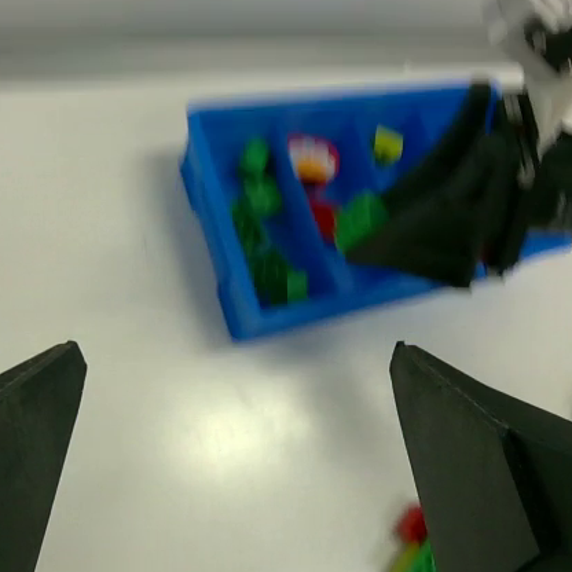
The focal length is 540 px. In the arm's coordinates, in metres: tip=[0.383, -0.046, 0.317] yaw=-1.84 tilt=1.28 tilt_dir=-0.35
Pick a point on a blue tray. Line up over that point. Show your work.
Blue tray: at (344, 118)
Where the gripper would land: (148, 458)
Gap right in the image ≈ 0.160 m
Gap up in the image ≈ 0.315 m
Image right, in the arm's axes = (cos(yaw), sin(yaw)) = (cos(-1.84), sin(-1.84)) = (-0.266, -0.964)
Image up, in the arm's axes = (-sin(yaw), cos(yaw)) = (0.964, -0.266)
Move = gap right × image right + gap up × image up = 0.160 × (-0.266, -0.964) + 0.315 × (0.964, -0.266) = (0.261, -0.238) m
Target = tip + move = (0.383, -0.046) + (0.261, -0.238) = (0.644, -0.284) m
Distance to move = √(0.261² + (-0.238)²) = 0.353 m
Already lined up (within 0.02 m)? 0.353 ≥ 0.02, so no
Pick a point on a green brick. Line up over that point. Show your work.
Green brick: at (366, 212)
Where the gripper would land: (148, 458)
Gap right in the image ≈ 0.110 m
Gap up in the image ≈ 0.133 m
Image right, in the arm's axes = (cos(yaw), sin(yaw)) = (cos(-1.84), sin(-1.84)) = (-0.266, -0.964)
Image up, in the arm's axes = (-sin(yaw), cos(yaw)) = (0.964, -0.266)
Move = gap right × image right + gap up × image up = 0.110 × (-0.266, -0.964) + 0.133 × (0.964, -0.266) = (0.099, -0.141) m
Target = tip + move = (0.383, -0.046) + (0.099, -0.141) = (0.482, -0.187) m
Distance to move = √(0.099² + (-0.141)²) = 0.172 m
Already lined up (within 0.02 m)? 0.172 ≥ 0.02, so no
